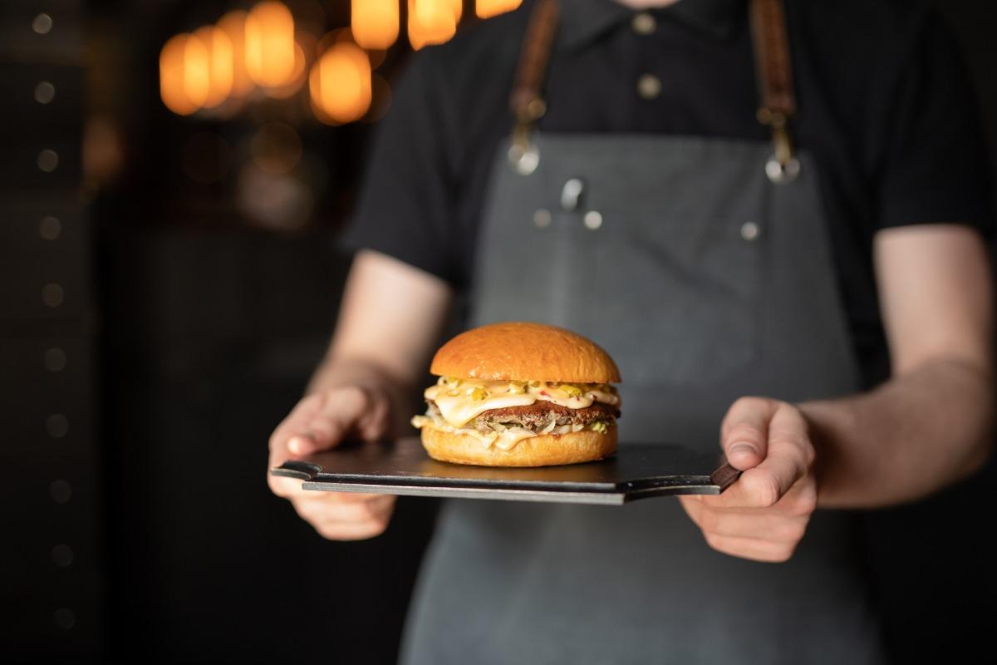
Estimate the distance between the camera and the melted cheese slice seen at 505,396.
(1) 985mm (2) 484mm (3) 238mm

1

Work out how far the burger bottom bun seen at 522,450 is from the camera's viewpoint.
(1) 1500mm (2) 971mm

2

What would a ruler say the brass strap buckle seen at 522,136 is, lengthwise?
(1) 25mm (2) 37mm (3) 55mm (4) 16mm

3

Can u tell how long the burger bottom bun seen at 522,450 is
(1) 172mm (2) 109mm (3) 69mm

2

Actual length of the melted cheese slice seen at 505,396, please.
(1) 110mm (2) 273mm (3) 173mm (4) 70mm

1

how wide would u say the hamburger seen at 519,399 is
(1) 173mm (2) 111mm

2

